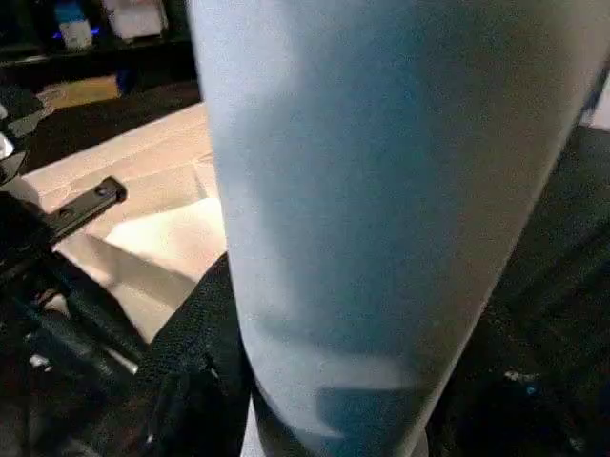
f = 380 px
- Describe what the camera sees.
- A large, smooth, pale blue-white object that narrows toward the bottom fills the middle of the view, with dark gripper parts beside it and a pale surface and a dark shelf area behind.
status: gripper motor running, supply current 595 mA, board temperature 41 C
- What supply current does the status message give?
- The supply current is 595 mA.
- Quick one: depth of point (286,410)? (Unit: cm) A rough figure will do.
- 7 centimetres
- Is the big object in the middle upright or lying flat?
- It looks roughly upright in the view.
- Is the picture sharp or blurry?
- The picture is grainy and rather blurry.
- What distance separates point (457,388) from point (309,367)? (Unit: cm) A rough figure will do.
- 3 centimetres
